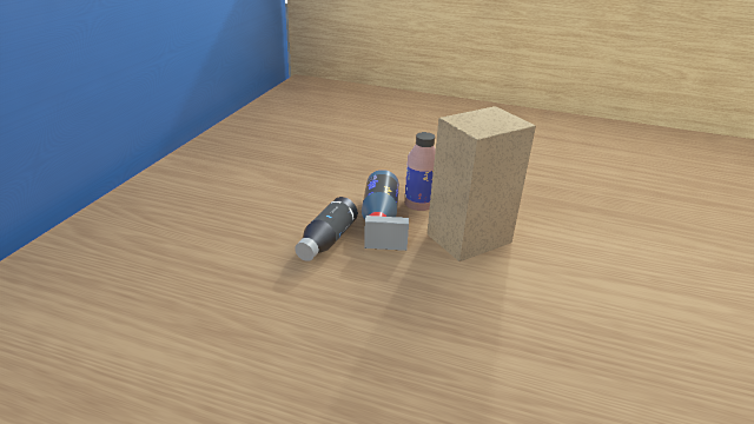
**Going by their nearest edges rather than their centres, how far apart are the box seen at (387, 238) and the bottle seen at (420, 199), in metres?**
~0.10 metres

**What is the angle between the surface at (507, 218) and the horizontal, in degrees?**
~90°

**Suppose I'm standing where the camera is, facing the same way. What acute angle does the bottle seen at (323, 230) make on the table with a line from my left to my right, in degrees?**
~66°

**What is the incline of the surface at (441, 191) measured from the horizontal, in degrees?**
~90°

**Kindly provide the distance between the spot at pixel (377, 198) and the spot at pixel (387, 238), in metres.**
~0.07 metres

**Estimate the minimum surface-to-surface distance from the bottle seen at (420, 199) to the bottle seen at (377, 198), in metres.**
~0.01 metres

